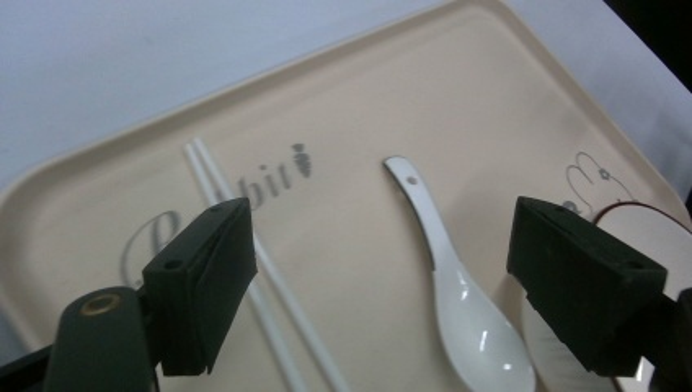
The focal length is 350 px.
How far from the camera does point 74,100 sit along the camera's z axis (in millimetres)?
158

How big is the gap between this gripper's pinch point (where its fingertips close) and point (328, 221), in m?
0.069

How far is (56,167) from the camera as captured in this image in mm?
135

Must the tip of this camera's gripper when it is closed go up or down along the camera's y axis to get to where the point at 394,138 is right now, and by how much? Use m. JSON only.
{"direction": "up", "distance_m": 0.041}

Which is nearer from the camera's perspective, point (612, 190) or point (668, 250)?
point (668, 250)

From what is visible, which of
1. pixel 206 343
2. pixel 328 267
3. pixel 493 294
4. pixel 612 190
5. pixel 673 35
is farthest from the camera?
pixel 673 35

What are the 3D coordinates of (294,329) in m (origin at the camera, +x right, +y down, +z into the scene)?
(-0.022, 0.058, 0.153)

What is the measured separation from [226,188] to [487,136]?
181 mm

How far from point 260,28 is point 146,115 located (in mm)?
89

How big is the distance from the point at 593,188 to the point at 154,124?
0.301m

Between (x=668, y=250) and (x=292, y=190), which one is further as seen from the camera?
(x=668, y=250)

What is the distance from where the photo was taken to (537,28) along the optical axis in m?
0.336

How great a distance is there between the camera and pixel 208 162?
16.5cm

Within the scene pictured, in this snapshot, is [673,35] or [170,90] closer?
[170,90]

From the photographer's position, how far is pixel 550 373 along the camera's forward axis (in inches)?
6.89

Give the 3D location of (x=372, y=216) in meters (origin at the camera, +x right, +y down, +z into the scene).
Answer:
(0.015, 0.011, 0.189)

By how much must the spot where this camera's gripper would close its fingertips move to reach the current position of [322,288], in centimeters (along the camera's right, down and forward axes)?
(-2.1, 3.7, 5.2)

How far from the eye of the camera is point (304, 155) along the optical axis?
0.187 m

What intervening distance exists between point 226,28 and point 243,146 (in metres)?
0.079

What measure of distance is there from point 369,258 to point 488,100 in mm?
165

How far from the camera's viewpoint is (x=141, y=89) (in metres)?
0.171

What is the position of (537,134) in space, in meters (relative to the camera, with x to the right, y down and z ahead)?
(0.149, -0.046, 0.271)

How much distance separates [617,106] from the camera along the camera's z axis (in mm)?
336

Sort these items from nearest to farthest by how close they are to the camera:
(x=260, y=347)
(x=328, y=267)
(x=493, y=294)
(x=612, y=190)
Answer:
1. (x=260, y=347)
2. (x=328, y=267)
3. (x=493, y=294)
4. (x=612, y=190)

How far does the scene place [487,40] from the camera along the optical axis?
0.295m

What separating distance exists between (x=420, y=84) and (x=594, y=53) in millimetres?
246

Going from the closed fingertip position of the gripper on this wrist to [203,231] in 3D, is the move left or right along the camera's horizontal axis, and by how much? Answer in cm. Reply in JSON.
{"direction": "left", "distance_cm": 3.8}
